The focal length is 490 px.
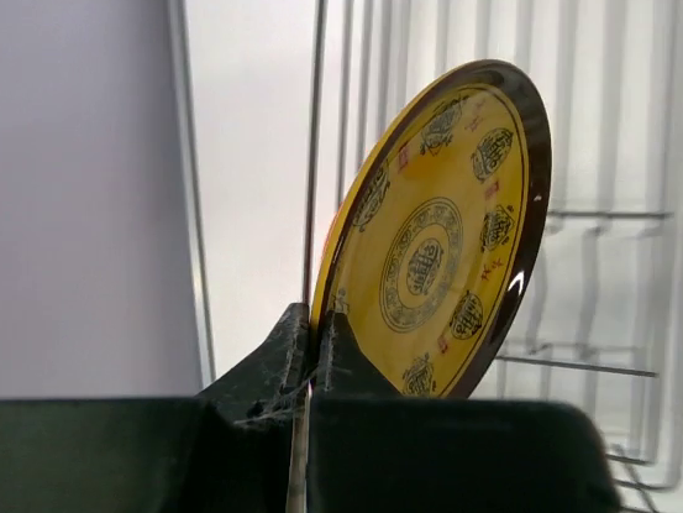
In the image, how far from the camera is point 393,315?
0.192 metres

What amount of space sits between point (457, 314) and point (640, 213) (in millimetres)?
223

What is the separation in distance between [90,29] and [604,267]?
18.81 inches

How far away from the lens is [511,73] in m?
0.189

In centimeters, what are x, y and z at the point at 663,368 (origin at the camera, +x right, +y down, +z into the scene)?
(23.4, 8.2, 34.9)

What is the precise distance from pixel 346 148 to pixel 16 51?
26.5 cm

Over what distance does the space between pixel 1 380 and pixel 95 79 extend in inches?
10.37

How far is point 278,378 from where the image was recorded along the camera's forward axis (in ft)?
0.292

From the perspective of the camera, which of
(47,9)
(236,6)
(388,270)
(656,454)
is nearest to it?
(388,270)

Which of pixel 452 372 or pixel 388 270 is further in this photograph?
pixel 452 372

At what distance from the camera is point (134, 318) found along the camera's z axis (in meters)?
0.439

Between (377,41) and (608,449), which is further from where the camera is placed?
(377,41)

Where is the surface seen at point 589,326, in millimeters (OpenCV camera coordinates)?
(188, 53, 364)

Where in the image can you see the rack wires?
(586,218)

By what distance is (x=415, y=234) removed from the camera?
191 mm

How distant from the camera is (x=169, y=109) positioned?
0.490 meters

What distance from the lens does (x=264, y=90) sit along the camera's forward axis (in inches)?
17.94

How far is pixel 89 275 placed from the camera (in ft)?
1.318
